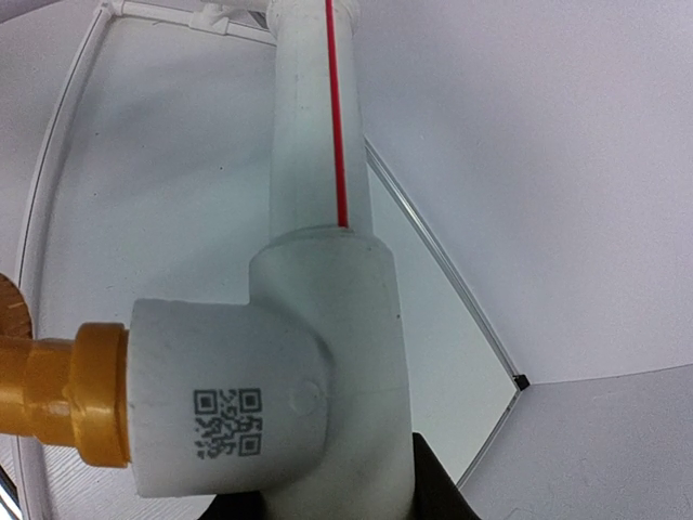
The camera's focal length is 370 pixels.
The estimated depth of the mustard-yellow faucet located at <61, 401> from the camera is 4.6 cm.
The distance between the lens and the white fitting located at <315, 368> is 6.0 cm.
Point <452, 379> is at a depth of 59.2 cm.
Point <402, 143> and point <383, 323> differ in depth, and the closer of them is point <383, 323>.
